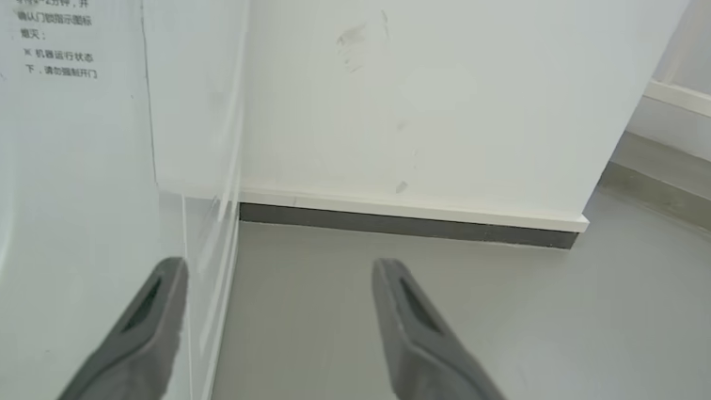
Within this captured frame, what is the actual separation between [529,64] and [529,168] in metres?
0.196

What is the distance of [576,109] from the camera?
0.894 m

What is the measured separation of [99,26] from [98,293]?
0.149 meters

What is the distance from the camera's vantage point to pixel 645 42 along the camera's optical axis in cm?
85.0

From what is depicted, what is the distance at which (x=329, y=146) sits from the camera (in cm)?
88.4

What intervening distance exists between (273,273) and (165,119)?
0.629 m

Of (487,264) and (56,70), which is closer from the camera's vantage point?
(56,70)

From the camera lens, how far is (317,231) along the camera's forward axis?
0.958 m

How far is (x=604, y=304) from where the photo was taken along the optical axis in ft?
2.958

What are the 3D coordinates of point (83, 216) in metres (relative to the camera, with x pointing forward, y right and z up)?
(0.220, -0.139, -0.007)

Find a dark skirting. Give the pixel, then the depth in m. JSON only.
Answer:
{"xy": [408, 221], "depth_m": 0.972}

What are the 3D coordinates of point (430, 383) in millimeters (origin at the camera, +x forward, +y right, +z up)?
(85, 14, -33)

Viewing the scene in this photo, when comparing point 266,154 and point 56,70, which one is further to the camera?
point 266,154

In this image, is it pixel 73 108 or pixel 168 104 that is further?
pixel 168 104

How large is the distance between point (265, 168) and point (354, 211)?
195mm

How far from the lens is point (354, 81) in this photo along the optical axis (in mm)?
831

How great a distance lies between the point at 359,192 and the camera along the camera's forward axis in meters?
0.939

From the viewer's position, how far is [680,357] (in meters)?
0.814
